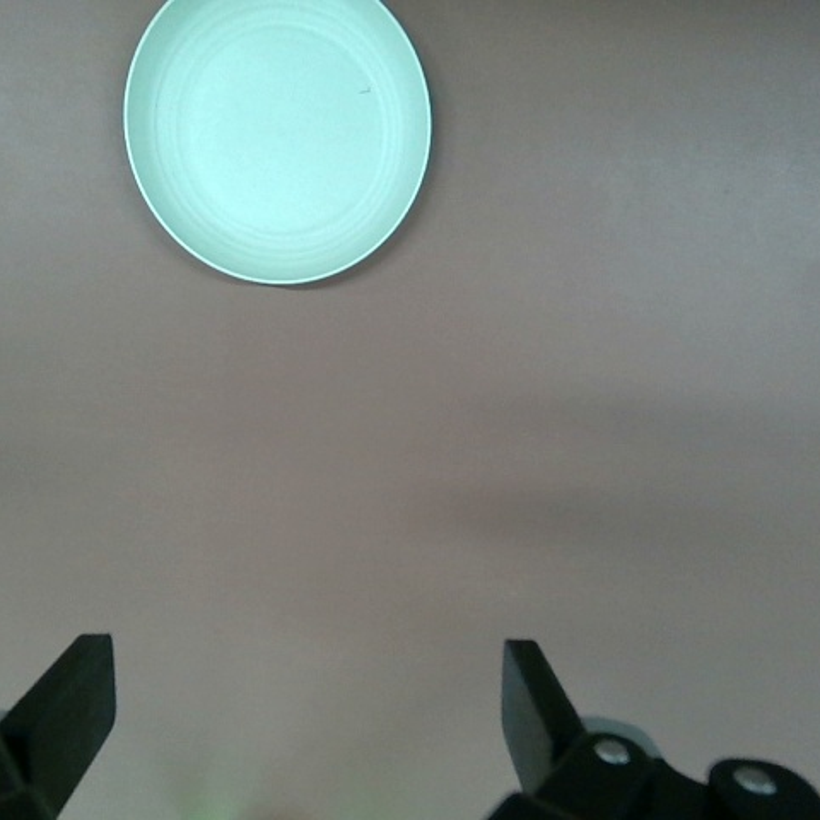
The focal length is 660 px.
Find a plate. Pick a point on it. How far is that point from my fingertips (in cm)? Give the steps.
Where the fingertips would meet: at (314, 653), depth ≈ 16.4 cm
Plate: at (279, 123), depth ≈ 50.5 cm
Forward = object depth - fingertip depth = 50.5 - 16.4 = 34.1 cm
Right of the fingertips ≈ -5.0 cm
Down from the fingertips ≈ -28.1 cm
Distance = √(forward² + right² + down²) = √(34.1² + (-5.0)² + (-28.1)²) = 44.5 cm
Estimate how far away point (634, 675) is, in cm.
61.4
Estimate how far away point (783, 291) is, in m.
0.53
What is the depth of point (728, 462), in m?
0.56
